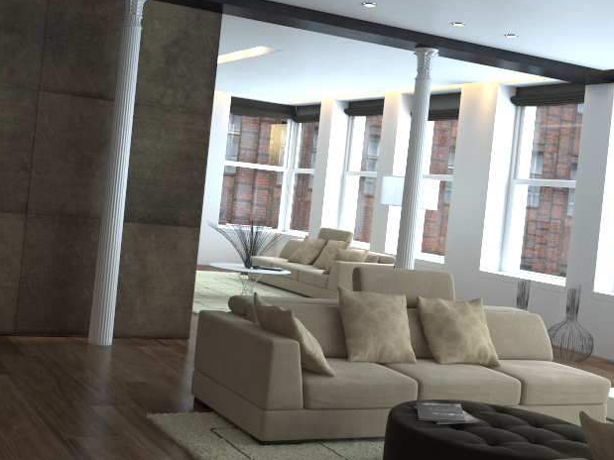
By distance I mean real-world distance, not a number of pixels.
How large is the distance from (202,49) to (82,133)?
1312 mm

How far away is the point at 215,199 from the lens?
1517cm

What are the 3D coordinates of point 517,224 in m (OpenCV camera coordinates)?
(2.59, -0.07, 11.09)

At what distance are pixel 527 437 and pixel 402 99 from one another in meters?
9.07

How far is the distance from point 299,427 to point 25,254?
324 centimetres

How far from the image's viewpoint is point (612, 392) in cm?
658

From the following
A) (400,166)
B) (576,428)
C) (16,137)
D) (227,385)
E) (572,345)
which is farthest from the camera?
(400,166)

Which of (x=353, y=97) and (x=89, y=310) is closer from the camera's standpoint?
(x=89, y=310)

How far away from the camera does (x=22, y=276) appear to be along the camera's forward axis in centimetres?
700

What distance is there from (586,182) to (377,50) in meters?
2.69

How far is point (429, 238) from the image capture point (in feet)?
41.2

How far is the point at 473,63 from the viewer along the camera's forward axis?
9.72m

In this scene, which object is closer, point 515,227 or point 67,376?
point 67,376

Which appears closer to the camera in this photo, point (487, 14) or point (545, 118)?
point (487, 14)

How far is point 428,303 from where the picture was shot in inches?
234

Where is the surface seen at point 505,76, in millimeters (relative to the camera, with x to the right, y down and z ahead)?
(2313, -1797, 10424)

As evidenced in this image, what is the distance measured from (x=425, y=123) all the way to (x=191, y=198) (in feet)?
7.89

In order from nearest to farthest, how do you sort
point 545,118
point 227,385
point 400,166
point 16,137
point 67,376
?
point 227,385, point 67,376, point 16,137, point 545,118, point 400,166

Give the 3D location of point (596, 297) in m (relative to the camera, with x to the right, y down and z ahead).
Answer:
(3.03, 0.71, 9.54)

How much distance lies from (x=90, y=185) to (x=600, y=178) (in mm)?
5455

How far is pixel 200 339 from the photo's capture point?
18.0 ft

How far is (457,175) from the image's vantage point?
11604 millimetres

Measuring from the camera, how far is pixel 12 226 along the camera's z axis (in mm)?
6927
